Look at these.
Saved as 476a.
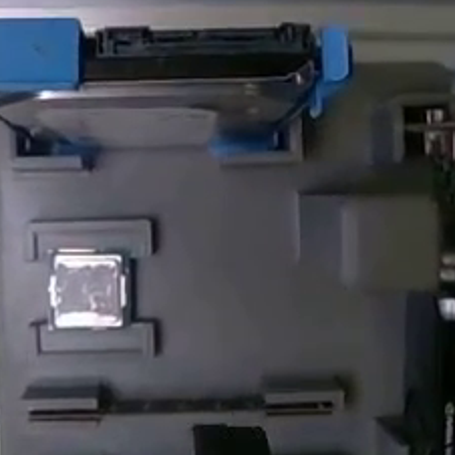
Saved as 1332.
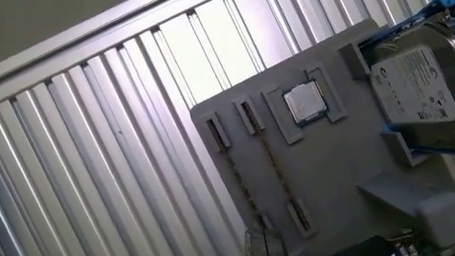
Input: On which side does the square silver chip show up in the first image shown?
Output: left
